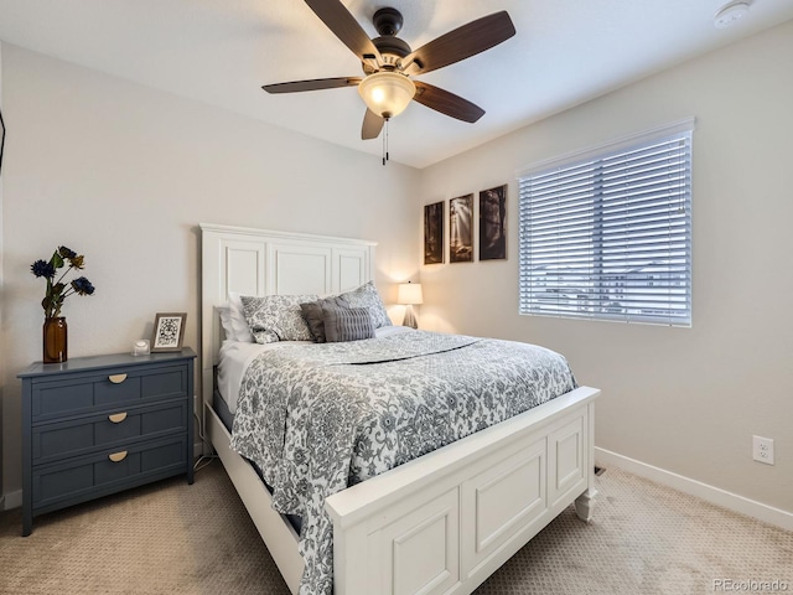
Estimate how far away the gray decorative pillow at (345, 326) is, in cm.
234.6
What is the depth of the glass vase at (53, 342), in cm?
194.0
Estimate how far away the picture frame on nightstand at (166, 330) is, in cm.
235.4
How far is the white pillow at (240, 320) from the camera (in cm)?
248.4
